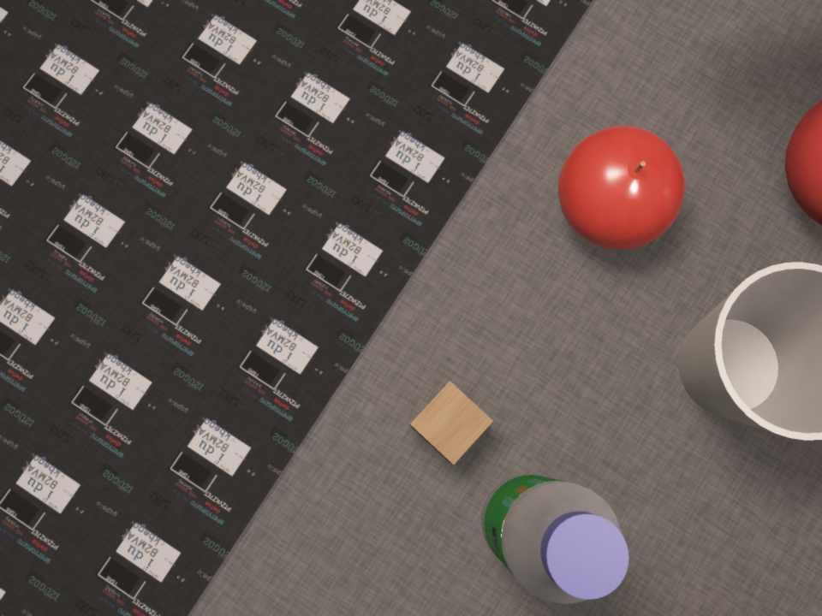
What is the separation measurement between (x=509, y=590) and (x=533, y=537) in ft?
0.392

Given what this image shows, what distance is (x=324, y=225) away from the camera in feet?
3.949

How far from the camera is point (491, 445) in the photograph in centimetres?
44.2

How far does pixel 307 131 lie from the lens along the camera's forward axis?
4.020ft

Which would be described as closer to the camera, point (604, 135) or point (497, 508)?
point (497, 508)

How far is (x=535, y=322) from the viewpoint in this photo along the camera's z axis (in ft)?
1.485

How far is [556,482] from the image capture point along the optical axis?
354mm

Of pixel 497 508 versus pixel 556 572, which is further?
pixel 497 508

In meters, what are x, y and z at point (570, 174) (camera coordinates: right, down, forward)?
(0.081, -0.068, 0.422)

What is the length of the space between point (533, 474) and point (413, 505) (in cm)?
6.5

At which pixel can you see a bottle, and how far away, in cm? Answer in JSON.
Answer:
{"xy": [555, 538], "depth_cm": 30.3}

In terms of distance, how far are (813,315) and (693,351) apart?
2.36 inches

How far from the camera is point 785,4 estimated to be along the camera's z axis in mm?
486

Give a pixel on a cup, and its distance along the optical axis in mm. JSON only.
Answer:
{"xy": [762, 353], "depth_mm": 449}

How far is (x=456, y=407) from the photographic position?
0.415 metres

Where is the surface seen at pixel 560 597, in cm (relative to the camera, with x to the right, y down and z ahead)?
(5.9, 11.5, 33.1)

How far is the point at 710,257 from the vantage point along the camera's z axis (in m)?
0.461

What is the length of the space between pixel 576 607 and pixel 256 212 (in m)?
0.884

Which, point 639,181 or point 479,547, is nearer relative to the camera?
point 639,181
